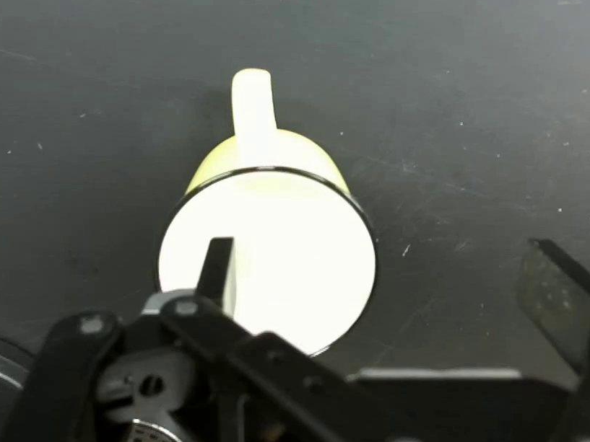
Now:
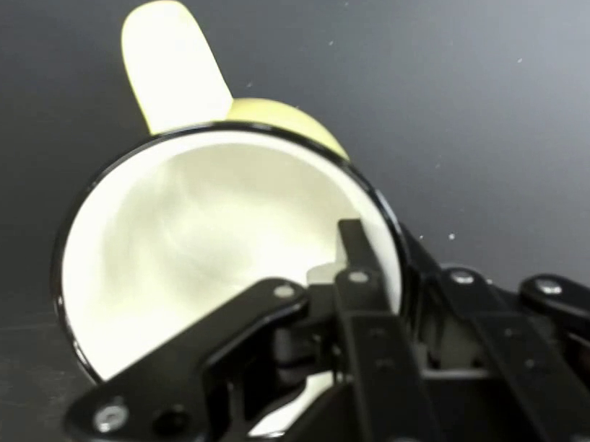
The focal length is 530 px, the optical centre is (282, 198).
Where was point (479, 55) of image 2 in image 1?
out of view
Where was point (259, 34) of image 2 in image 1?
out of view
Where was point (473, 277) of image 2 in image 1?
on the gripper
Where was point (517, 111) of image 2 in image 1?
out of view
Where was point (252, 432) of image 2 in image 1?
moved
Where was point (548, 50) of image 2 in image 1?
out of view
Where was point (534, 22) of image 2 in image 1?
out of view
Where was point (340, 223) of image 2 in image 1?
moved
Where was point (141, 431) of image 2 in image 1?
on the gripper
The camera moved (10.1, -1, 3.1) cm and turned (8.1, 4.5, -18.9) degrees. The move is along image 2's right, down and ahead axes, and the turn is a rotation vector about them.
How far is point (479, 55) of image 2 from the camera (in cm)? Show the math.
Same point in image 1: out of view, so can't triangulate
Depth ~ 24.2 cm
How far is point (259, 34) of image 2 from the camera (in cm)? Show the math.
Same point in image 1: out of view, so can't triangulate
Depth ~ 23.9 cm
